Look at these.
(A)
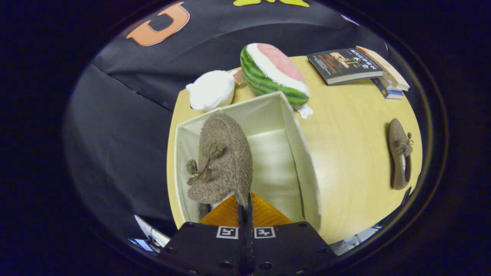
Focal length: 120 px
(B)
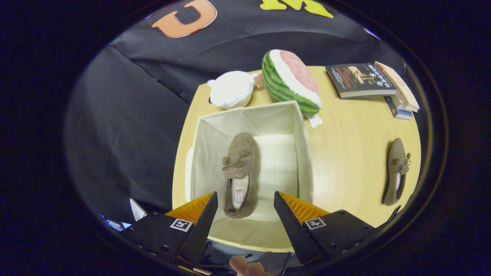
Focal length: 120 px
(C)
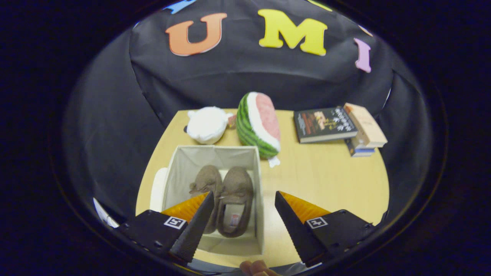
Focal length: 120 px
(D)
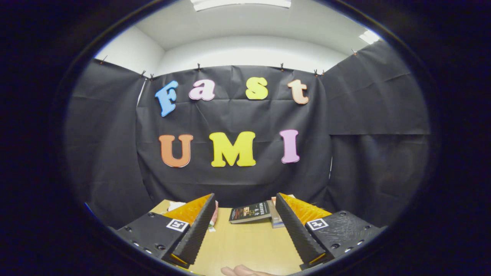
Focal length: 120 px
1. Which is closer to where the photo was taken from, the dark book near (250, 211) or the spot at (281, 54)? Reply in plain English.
Between the spot at (281, 54) and the dark book near (250, 211), the nearer to the camera turns out to be the dark book near (250, 211).
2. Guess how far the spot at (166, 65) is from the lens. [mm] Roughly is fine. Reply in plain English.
The range from the camera to the spot at (166, 65) is 1011 mm.
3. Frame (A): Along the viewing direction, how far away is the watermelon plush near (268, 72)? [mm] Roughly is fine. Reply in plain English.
The distance from the camera to the watermelon plush near (268, 72) is 231 mm.
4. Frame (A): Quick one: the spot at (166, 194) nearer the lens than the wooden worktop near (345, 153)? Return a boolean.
false
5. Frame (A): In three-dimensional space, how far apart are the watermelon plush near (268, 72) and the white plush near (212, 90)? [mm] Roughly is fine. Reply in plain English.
From the watermelon plush near (268, 72) to the white plush near (212, 90) it is 171 mm.
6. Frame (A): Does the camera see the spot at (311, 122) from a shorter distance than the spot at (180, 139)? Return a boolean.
false
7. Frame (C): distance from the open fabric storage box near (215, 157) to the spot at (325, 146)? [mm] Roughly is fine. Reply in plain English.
In the real scene, the open fabric storage box near (215, 157) and the spot at (325, 146) are separated by 431 mm, point to point.
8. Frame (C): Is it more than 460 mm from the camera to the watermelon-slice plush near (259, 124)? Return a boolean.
false
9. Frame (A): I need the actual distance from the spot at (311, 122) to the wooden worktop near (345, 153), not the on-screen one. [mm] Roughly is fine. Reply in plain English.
The Euclidean distance from the spot at (311, 122) to the wooden worktop near (345, 153) measures 130 mm.
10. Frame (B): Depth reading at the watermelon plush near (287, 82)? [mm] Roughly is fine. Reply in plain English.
Measured from the camera, the watermelon plush near (287, 82) is 255 mm away.
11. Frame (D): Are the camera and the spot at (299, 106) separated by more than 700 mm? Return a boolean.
true
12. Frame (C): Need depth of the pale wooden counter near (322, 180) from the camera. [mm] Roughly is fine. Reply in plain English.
Looking through the camera, the pale wooden counter near (322, 180) is about 350 mm away.
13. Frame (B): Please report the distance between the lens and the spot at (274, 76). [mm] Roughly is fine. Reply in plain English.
From where the picture was taken, the spot at (274, 76) is about 276 mm away.
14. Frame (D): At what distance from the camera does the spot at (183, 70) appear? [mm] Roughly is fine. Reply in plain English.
The depth of the spot at (183, 70) is 1013 mm.
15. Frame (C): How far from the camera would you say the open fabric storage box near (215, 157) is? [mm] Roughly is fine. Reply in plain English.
In camera coordinates, the open fabric storage box near (215, 157) has a depth of 299 mm.
